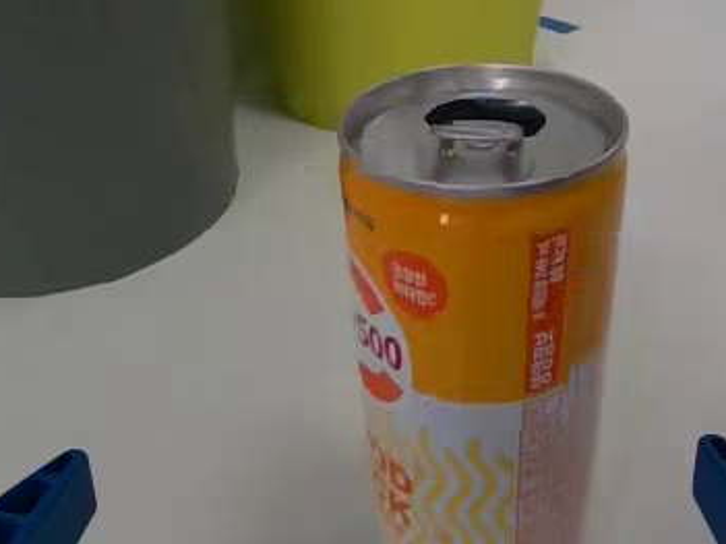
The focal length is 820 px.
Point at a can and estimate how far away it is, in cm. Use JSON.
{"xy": [485, 243], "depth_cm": 13.1}
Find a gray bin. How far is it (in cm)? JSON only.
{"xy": [67, 32], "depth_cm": 28.5}
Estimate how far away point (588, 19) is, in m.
0.589
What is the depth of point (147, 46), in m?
0.308
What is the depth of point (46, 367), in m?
0.298
